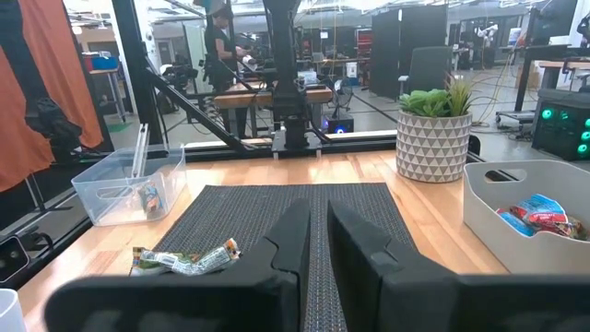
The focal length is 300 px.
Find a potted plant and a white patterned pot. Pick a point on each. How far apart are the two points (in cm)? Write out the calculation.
Potted plant: pixel (435, 115), depth ≈ 53.8 cm
White patterned pot: pixel (433, 137), depth ≈ 52.9 cm
Gap in the image plane ≈ 4.1 cm
Depth gap = 53.8 − 52.9 = 0.9 cm
Straight-line distance = √(gap in the image plane² + depth gap²) = √(4.1² + 0.9²) = 4.2 cm
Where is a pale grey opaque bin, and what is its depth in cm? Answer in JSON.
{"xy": [546, 253], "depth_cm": 27.6}
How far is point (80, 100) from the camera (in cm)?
286.2
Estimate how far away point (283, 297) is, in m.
0.038
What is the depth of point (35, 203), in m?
2.260
